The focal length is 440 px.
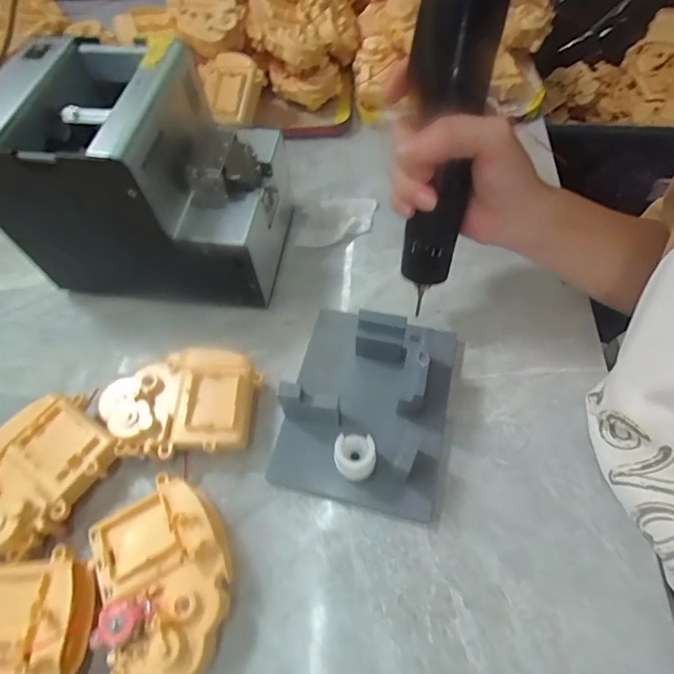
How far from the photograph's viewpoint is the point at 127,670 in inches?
8.90

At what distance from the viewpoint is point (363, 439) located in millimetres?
283

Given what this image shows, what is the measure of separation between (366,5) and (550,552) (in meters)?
0.611

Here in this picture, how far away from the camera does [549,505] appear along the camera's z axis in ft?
0.917

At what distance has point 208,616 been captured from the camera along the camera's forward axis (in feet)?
0.773

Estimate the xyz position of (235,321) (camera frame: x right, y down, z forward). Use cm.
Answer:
(-8.4, -1.2, 36.4)

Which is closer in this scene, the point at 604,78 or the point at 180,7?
the point at 180,7

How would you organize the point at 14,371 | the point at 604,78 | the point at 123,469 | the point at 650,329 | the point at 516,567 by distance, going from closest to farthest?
the point at 650,329 → the point at 516,567 → the point at 123,469 → the point at 14,371 → the point at 604,78

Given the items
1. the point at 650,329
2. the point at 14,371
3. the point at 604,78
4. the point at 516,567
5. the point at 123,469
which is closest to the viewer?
the point at 650,329

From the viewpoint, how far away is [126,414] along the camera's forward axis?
286 mm

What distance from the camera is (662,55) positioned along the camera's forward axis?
748 millimetres

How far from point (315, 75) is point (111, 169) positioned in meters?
0.292

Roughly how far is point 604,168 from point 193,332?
556 millimetres

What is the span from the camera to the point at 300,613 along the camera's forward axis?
25.9cm

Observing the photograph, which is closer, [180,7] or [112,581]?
[112,581]

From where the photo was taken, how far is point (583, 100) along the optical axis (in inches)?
32.23

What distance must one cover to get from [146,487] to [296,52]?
16.33 inches

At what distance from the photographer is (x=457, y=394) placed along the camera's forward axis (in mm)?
321

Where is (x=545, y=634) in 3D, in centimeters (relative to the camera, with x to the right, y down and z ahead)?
(11.7, 16.7, 24.7)

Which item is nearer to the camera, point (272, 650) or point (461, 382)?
point (272, 650)

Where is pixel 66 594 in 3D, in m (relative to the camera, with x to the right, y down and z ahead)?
(-0.149, 0.142, 0.242)

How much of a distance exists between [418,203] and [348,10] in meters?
0.383

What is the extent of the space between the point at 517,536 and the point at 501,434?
0.065 meters
